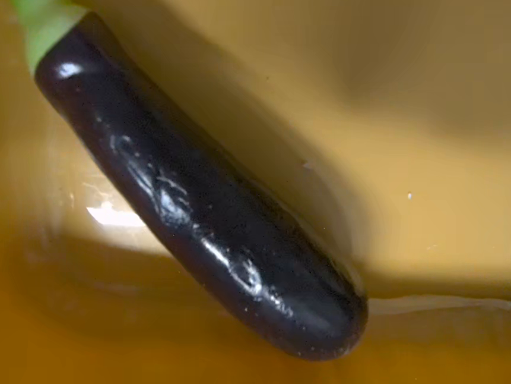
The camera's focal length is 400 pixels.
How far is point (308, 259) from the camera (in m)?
0.137
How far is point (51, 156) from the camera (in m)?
0.142
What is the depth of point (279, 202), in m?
0.140
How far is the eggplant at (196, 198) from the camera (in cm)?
12.4
